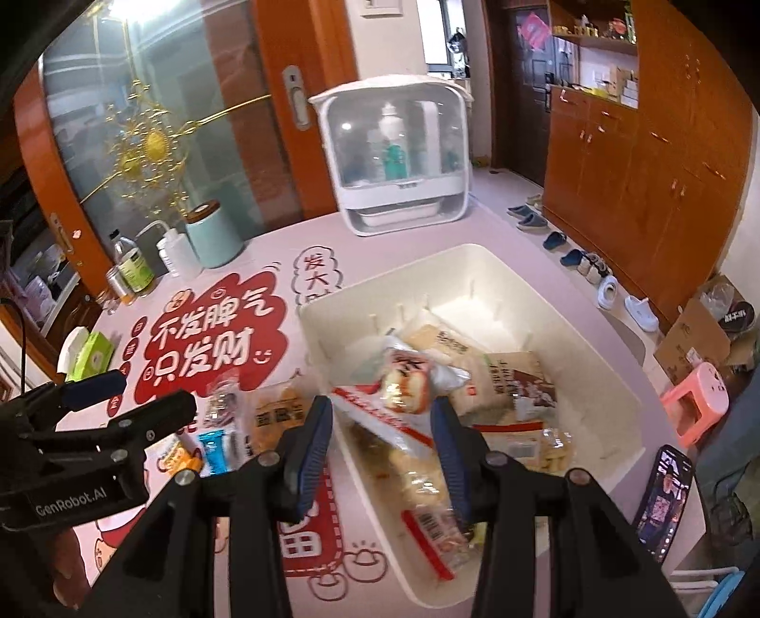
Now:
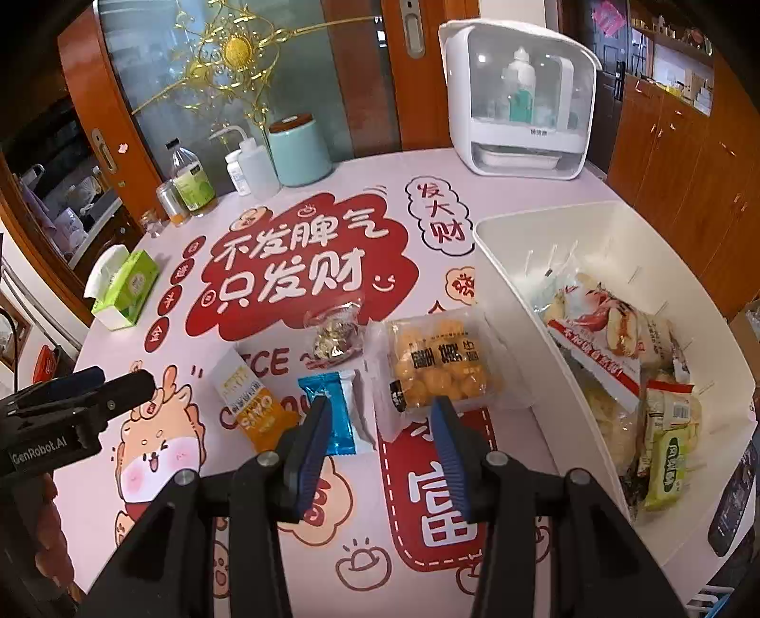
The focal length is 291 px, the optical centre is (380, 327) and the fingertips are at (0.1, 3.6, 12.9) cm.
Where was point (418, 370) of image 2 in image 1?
[259, 427]
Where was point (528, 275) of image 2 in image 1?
[379, 334]
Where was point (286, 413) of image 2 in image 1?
[193, 460]
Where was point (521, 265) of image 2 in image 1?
[366, 329]
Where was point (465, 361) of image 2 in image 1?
[293, 419]
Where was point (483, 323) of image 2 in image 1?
[319, 388]
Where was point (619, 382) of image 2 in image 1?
[408, 435]
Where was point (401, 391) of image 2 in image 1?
[249, 443]
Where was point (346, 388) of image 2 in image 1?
[225, 441]
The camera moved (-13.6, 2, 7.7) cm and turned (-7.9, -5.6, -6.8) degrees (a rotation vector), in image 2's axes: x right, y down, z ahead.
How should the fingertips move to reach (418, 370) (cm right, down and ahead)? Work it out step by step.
Match in image 1: (259, 427)
Lens distortion: too large to triangulate
Depth: about 21.9 cm
Right of the camera = (x - centre x) * depth / focal length = (418 - 380) * 21.9 / 291 = 2.9 cm
Down from the camera = (y - centre y) * depth / focal length = (370 - 327) * 21.9 / 291 = 3.2 cm
Offset = (right, down, depth) - fingertips = (2.9, 3.2, 21.9) - (0.1, 3.6, 12.9) = (2.8, -0.4, 9.0) cm
Between the fingers? no
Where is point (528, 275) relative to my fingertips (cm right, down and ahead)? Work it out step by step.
Match in image 1: (379, 334)
Lens distortion: too large to triangulate
Depth: about 30.1 cm
Right of the camera: about 17.1 cm
Down from the camera: about -6.0 cm
Offset = (right, down, depth) - fingertips = (17.1, -6.0, 30.1) - (0.1, 3.6, 12.9) = (17.0, -9.6, 17.2) cm
Between the fingers? no
